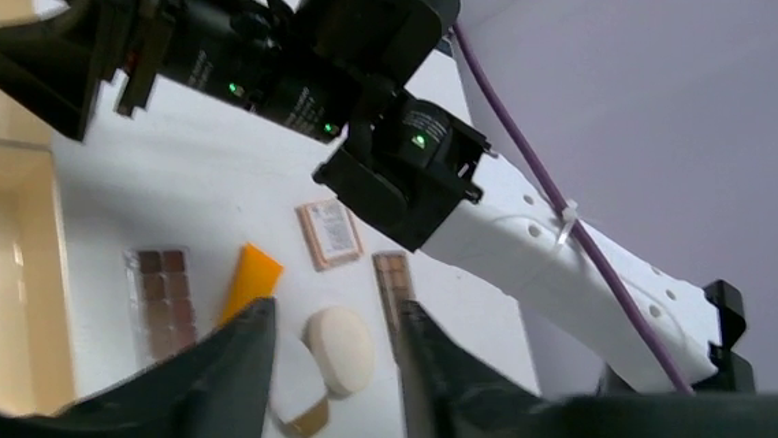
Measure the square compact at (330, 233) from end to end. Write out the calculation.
True size ~ 7.1 cm
Edge pixels: (319, 201), (341, 265)
Apparent size = sqrt((341 - 319)**2 + (265 - 201)**2) = 68 px
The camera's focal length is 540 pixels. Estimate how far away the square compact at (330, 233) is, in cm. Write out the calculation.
Distance from the camera = focal length * true size / apparent size = 540 * 7.1 / 68 = 56.4 cm
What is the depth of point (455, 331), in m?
0.712
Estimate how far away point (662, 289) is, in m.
0.322
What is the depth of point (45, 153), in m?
0.316
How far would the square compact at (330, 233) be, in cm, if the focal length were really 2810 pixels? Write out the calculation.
Distance from the camera = focal length * true size / apparent size = 2810 * 7.1 / 68 = 293.4 cm
